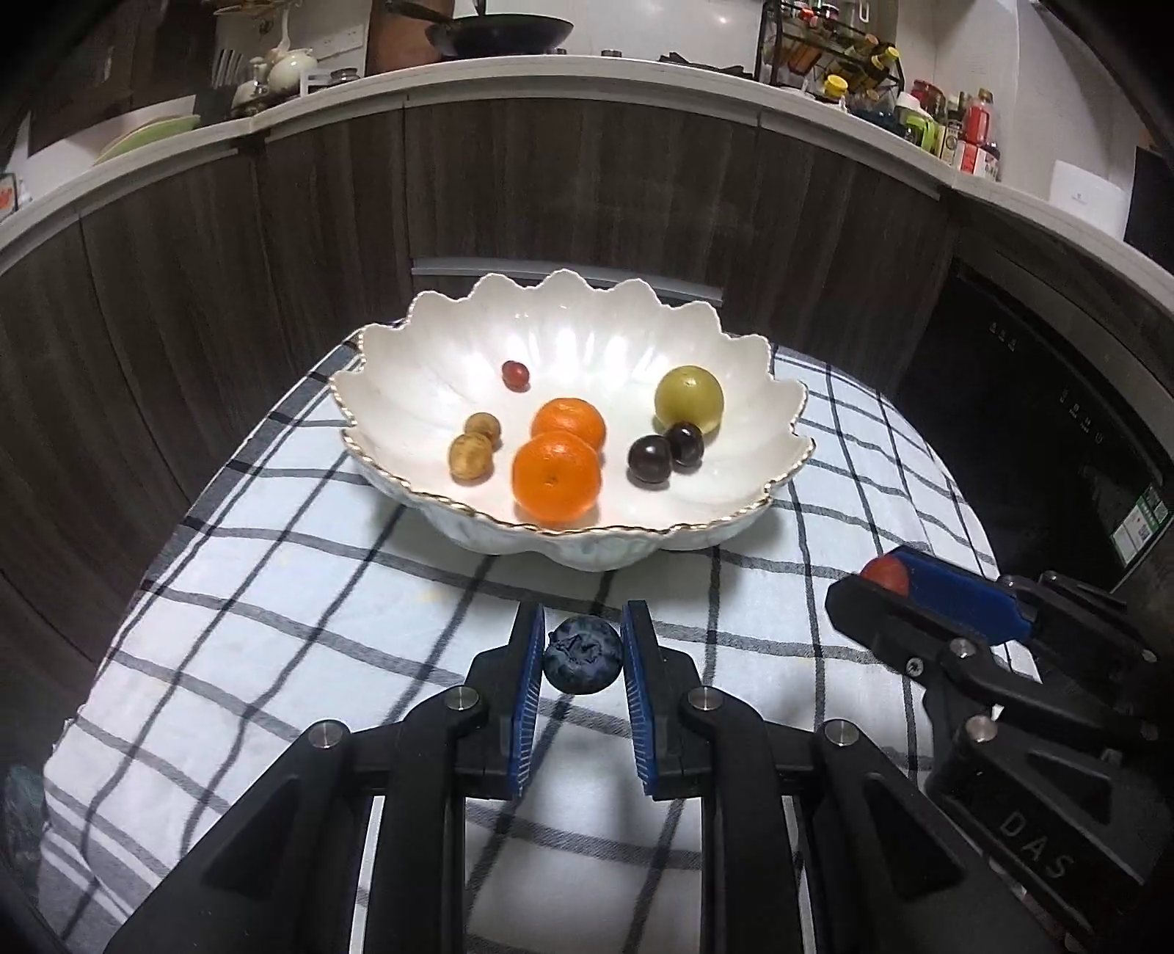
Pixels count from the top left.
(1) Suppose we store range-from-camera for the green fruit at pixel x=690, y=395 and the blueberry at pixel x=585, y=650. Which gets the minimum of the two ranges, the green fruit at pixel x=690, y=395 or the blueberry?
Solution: the blueberry
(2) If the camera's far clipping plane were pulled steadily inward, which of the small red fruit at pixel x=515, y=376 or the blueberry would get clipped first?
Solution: the small red fruit
